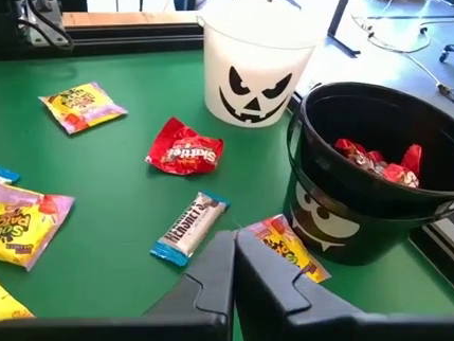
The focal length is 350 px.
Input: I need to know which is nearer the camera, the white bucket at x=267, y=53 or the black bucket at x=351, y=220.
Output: The black bucket, by the look of it.
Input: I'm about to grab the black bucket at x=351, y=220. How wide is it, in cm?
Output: 16.4 centimetres wide.
